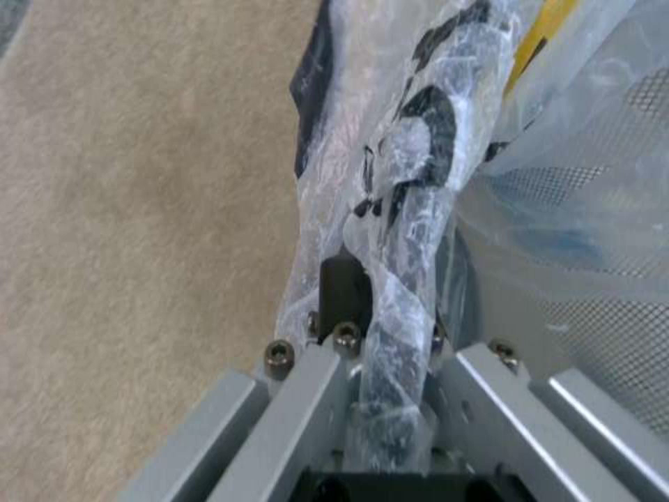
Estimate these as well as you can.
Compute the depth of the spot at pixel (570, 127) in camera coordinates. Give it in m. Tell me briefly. The depth is 0.189m.
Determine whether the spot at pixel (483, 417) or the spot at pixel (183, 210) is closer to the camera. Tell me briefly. The spot at pixel (483, 417) is the nearer one.
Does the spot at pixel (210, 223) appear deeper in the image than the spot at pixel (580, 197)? yes
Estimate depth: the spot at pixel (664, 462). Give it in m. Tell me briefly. It's 0.064m away.
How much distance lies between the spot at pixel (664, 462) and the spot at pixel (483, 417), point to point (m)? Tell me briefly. I get 0.033m.
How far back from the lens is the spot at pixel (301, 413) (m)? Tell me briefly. Somewhere near 0.078m.
